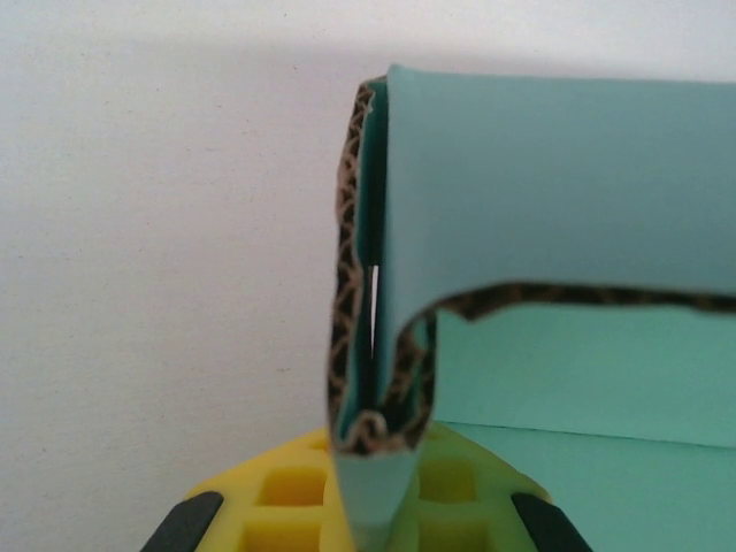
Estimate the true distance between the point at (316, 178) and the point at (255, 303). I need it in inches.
That's roughly 1.7 inches.

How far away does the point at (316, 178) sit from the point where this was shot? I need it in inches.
That's 5.5 inches.

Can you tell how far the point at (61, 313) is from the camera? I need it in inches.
Roughly 4.3 inches from the viewpoint.

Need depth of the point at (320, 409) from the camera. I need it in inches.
It's roughly 4.9 inches from the lens.

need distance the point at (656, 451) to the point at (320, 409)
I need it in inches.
roughly 3.9 inches

